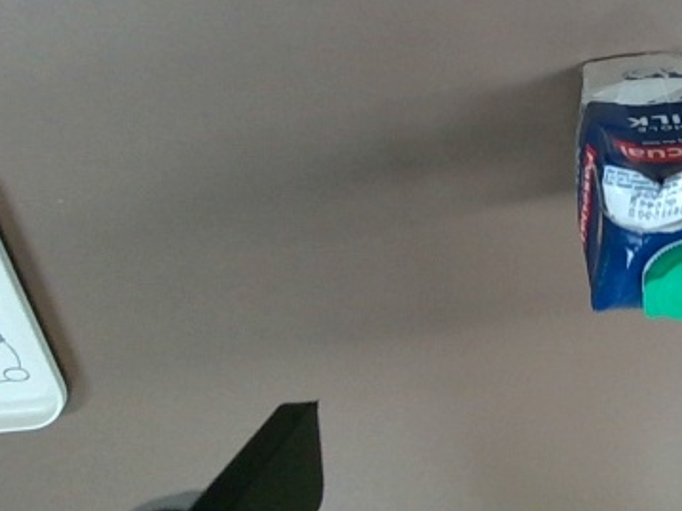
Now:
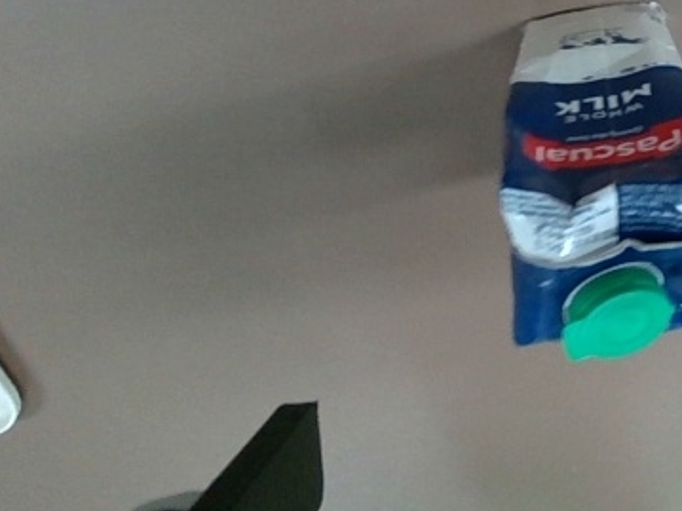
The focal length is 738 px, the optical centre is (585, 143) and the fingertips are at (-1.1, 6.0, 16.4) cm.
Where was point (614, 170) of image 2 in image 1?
out of view
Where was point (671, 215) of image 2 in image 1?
out of view
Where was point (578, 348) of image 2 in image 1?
[653, 306]
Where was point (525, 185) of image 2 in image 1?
[621, 164]
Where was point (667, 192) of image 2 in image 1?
out of view
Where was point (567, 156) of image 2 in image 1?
[644, 154]
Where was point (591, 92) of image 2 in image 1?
[656, 111]
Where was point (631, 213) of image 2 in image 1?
out of view
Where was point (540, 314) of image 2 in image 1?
[621, 280]
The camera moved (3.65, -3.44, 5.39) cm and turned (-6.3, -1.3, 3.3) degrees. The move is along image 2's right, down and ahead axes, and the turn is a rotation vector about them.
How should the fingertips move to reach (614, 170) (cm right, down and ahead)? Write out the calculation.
Same point in image 1: out of view, so can't triangulate
Depth: about 22.3 cm
Right of the camera = (x - centre x) * depth / focal length = (614 - 585) * 22.3 / 738 = 0.9 cm
Down from the camera = (y - centre y) * depth / focal length = (170 - 143) * 22.3 / 738 = 0.8 cm
Offset = (right, down, depth) - fingertips = (0.9, 0.8, 22.3) - (-1.1, 6.0, 16.4) = (2.0, -5.2, 5.9) cm
Would the fingertips close on that exact spot? no
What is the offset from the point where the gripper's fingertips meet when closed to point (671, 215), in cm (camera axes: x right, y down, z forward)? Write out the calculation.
Same point in image 1: out of view, so can't triangulate
Depth: about 21.4 cm
Right of the camera = (x - centre x) * depth / focal length = (671 - 585) * 21.4 / 738 = 2.5 cm
Down from the camera = (y - centre y) * depth / focal length = (215 - 143) * 21.4 / 738 = 2.1 cm
Offset = (right, down, depth) - fingertips = (2.5, 2.1, 21.4) - (-1.1, 6.0, 16.4) = (3.6, -3.9, 5.0) cm
Would the fingertips close on that exact spot? no
